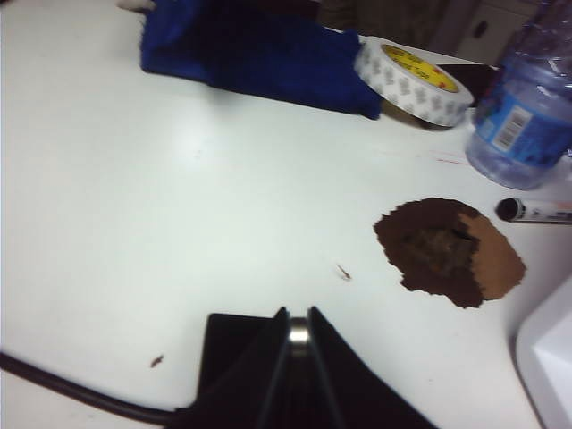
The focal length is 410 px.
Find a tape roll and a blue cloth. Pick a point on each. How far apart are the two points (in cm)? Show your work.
Tape roll: at (416, 85), depth ≈ 35.6 cm
Blue cloth: at (225, 44), depth ≈ 38.8 cm
Offset across the image ≈ 17.8 cm
Depth offset = 38.8 − 35.6 = 3.2 cm
Total distance = √(offset across the image² + depth offset²) = √(17.8² + 3.2²) = 18.1 cm
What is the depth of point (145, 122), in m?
0.290
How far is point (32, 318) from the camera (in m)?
0.166
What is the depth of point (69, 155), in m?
0.247
